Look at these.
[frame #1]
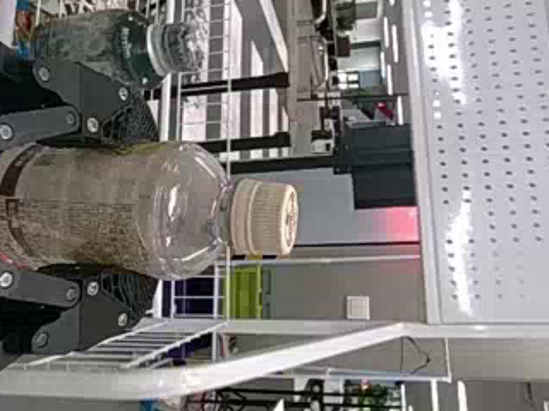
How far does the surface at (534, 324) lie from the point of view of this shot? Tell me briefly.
Maybe 40.0 cm.
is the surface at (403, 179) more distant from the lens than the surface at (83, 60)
yes
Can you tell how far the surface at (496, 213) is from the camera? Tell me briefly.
Approximately 42.6 cm.
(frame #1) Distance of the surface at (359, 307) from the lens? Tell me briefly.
Close to 200.0 cm.
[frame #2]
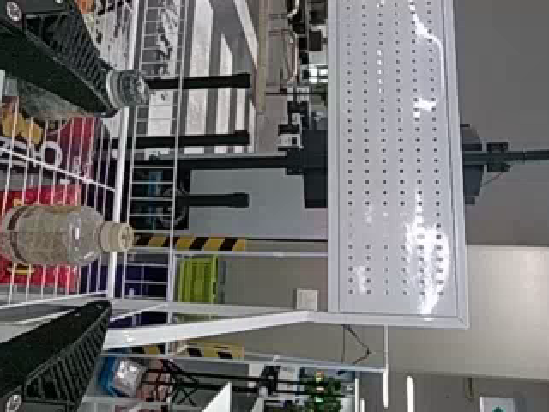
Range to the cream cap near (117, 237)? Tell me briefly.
The depth is 36.8 cm.
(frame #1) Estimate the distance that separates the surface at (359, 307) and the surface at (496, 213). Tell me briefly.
Roughly 167.6 cm.
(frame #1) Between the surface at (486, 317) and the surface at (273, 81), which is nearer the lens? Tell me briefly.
It's the surface at (486, 317).
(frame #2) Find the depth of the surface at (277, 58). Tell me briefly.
The camera is 792.9 cm from the surface at (277, 58).
